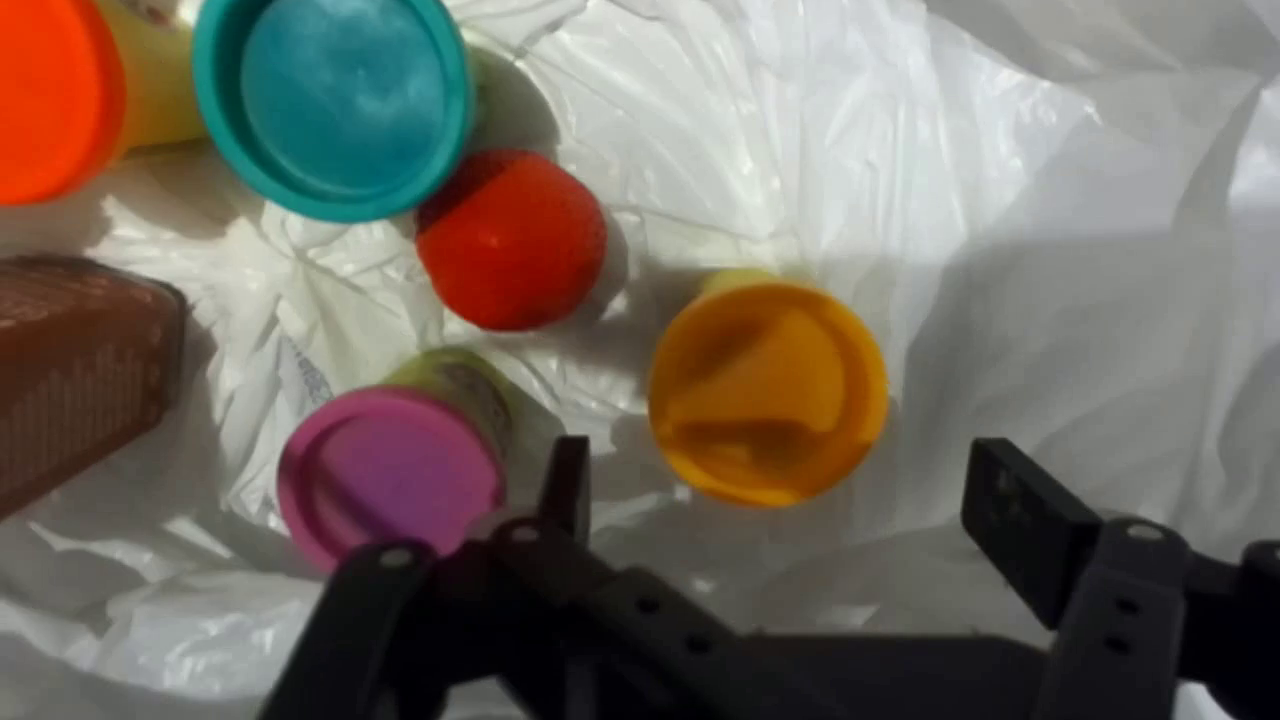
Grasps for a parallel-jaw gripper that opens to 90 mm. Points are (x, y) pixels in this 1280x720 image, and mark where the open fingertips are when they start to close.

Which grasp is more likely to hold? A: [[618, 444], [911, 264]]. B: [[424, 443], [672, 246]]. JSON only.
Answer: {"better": "A", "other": "slips"}

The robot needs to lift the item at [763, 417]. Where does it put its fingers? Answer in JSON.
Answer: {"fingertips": [[614, 390], [904, 327]]}

